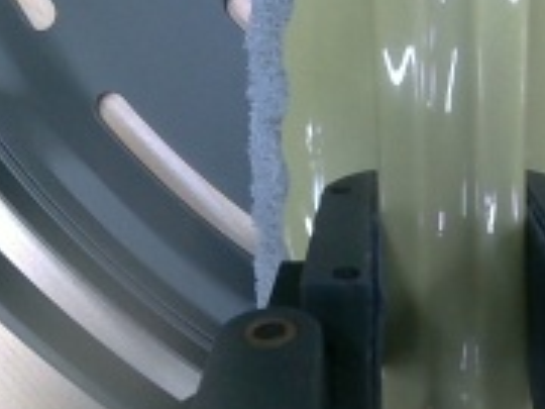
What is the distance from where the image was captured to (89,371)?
0.458ft

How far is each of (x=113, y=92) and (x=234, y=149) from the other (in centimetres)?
3.3

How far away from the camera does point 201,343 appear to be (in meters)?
0.169

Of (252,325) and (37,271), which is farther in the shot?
(37,271)

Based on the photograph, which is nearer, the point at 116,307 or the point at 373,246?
the point at 373,246

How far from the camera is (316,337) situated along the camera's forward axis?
0.072 metres

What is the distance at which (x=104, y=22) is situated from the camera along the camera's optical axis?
164mm

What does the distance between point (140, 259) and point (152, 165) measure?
0.023m

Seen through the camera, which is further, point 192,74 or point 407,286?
point 192,74

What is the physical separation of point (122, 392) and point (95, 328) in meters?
0.043

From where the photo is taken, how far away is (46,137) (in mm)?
171

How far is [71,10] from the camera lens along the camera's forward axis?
0.165m

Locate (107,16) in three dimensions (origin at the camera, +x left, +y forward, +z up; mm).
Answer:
(38, 163, 45)

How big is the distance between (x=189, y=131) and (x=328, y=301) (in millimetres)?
94

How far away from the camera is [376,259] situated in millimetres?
84

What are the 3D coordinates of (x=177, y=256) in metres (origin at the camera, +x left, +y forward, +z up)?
(0.022, 0.167, -0.012)

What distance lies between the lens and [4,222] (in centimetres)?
17.9

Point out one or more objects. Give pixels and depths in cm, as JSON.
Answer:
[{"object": "pale yellow-green scrubber", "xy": [449, 53], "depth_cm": 8.7}, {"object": "dark slotted quarter-round tray", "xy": [52, 7], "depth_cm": 16.7}]
